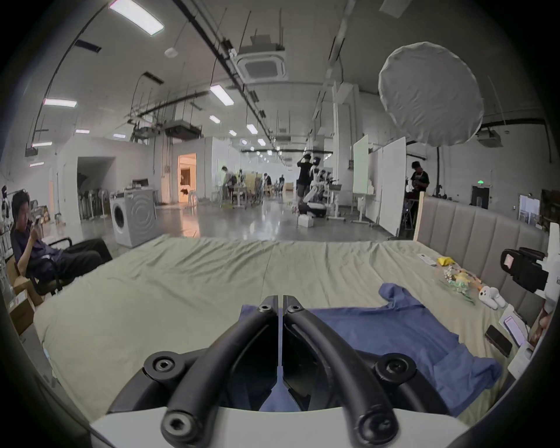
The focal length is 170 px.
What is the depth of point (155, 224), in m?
2.231
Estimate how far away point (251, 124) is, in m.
6.595
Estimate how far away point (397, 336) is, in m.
0.305
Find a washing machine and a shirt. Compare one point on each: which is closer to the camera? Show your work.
Washing machine: at (138, 232), depth ≈ 188.4 cm
Shirt: at (304, 179), depth ≈ 432.2 cm
Compare the depths: 188.4 < 432.2
Closer to the camera: washing machine
